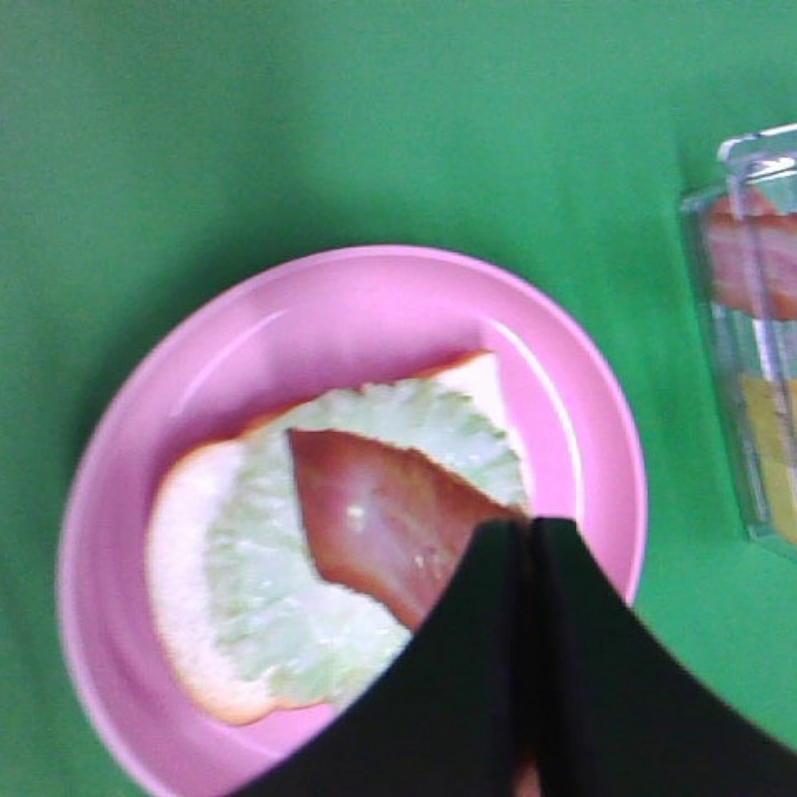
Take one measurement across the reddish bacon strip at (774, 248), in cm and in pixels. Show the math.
True span ≈ 4.5 cm
Edges: (774, 208), (774, 317)
Span in pixels = 317 - 208 = 109 px
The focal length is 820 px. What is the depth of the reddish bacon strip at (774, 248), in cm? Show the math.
Distance from the camera = focal length × true span / span in pixels = 820 × 4.5 / 109 = 33.9 cm
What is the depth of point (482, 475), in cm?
30.7
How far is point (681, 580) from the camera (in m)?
0.388
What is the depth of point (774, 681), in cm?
41.6
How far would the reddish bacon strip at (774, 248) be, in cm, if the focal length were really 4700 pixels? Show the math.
Distance from the camera = focal length × true span / span in pixels = 4700 × 4.5 / 109 = 194.0 cm
